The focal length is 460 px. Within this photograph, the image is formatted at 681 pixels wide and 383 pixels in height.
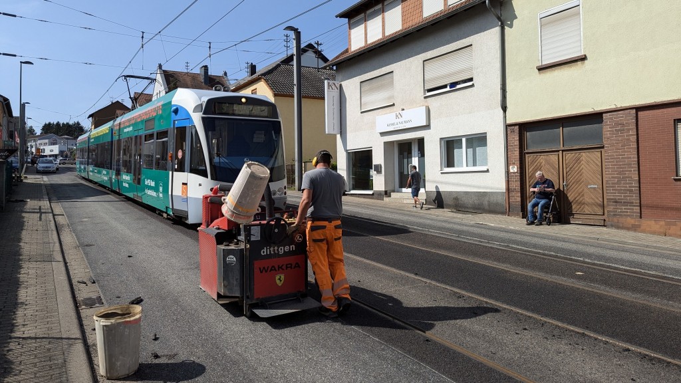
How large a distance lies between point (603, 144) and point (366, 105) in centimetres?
1125

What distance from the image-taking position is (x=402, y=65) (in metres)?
19.3

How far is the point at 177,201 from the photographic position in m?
10.9

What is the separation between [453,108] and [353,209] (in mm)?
5270

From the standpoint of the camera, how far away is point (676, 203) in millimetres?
11023

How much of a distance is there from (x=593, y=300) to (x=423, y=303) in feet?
7.24

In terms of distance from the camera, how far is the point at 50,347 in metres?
4.19

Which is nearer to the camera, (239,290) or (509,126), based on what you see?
(239,290)

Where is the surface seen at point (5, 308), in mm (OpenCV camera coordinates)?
(-3815, 1330, 5246)

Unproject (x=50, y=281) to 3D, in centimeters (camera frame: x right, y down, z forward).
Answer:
(-408, 127, 648)

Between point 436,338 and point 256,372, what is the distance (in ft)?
5.89

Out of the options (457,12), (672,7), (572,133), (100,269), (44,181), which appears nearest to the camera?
(100,269)

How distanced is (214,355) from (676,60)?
12.2 metres

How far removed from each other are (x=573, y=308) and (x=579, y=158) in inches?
353

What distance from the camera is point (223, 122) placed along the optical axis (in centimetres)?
1022

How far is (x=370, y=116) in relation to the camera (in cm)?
2133

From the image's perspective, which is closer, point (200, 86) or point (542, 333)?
point (542, 333)

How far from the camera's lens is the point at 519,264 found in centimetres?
793

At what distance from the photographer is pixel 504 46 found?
1500 centimetres

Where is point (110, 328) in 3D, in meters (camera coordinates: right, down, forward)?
(-1.83, 1.09, 3.65)

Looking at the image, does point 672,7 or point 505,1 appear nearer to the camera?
point 672,7

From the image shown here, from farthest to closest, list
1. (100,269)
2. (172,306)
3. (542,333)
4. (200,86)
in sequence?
(200,86) > (100,269) > (172,306) > (542,333)

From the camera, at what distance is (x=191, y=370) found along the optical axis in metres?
3.88
